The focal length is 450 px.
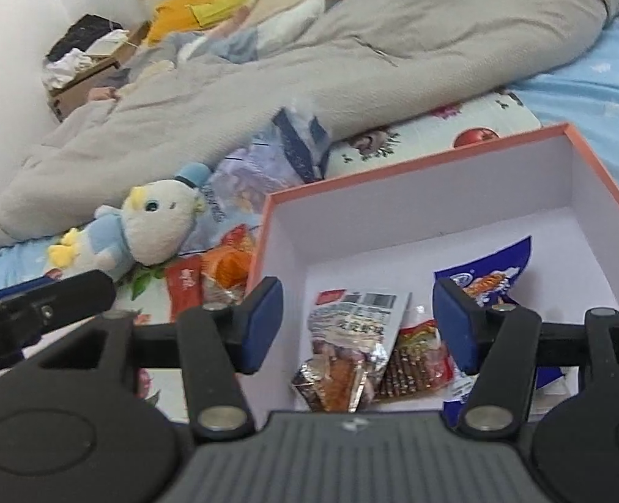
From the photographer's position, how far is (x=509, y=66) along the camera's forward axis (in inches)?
24.81

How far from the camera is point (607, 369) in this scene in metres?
0.063

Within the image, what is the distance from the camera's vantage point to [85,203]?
78.0 cm

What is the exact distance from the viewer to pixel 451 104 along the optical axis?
26.40 inches

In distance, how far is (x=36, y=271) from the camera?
795 millimetres

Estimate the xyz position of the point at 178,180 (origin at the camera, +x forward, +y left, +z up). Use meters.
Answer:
(0.672, 0.203, 0.104)

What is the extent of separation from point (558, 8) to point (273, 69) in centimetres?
56.3

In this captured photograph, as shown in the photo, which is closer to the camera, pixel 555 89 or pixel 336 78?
pixel 555 89

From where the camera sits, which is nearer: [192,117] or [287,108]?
[287,108]

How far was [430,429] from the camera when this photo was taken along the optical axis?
5.7cm

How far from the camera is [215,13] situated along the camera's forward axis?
148.6 cm

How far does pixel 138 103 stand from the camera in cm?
93.5

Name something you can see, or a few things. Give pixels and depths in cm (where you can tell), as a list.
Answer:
- dark red packet (415, 361): 41.4 cm
- barcode label (359, 315): 45.5 cm
- blue-and-white snack pouch (491, 275)
- small orange-brown packet (335, 379): 41.3 cm

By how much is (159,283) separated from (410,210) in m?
0.381

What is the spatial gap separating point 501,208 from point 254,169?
316 mm

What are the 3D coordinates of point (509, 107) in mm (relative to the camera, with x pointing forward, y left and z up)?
(616, -303, 214)

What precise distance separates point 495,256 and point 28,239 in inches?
36.75

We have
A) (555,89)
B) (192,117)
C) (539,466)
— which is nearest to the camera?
(539,466)
